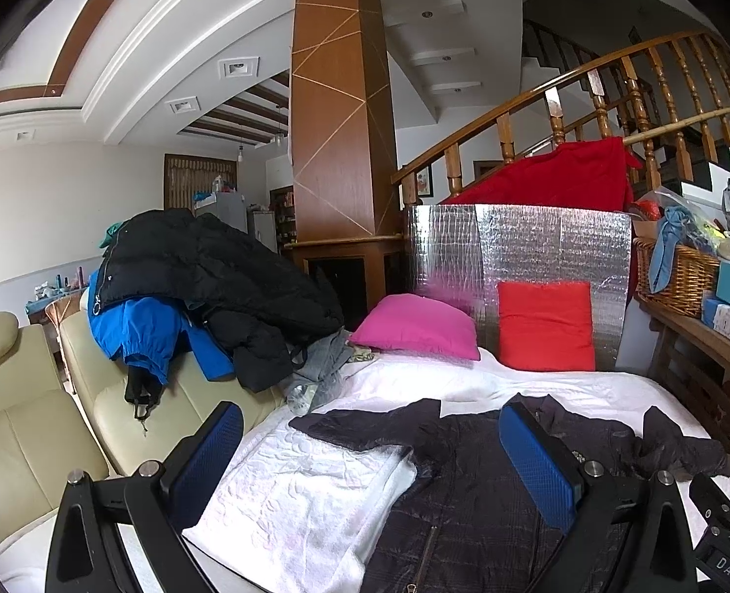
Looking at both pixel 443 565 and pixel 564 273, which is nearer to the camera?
pixel 443 565

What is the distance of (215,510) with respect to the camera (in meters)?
0.423

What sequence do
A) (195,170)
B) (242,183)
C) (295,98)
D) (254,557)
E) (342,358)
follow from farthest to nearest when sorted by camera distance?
(242,183), (195,170), (295,98), (342,358), (254,557)

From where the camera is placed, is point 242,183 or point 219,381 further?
point 242,183

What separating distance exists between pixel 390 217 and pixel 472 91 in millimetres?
3621

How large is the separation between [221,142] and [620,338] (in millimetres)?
5606

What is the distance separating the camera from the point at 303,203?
125.8cm

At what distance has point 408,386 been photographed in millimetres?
857

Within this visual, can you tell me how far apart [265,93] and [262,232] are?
2.565 meters

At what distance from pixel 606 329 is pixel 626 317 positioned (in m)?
0.120

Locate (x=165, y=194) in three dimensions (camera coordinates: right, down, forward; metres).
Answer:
(-2.935, -1.556, 3.598)

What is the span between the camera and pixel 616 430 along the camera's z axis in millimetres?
458

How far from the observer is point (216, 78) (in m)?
2.223

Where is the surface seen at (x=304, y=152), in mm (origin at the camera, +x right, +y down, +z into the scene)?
(-266, -639, 1211)

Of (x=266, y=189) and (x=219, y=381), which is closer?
(x=219, y=381)

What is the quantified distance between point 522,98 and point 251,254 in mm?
1295

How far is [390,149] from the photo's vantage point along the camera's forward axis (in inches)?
51.43

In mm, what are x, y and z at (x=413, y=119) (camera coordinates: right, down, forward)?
(745, -2780, 4106)

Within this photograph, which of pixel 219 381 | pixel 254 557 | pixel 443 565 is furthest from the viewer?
pixel 219 381

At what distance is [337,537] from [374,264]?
38.04 inches

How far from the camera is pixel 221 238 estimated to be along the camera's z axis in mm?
739

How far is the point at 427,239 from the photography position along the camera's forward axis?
1272 millimetres

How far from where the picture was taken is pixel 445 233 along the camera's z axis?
123.7cm
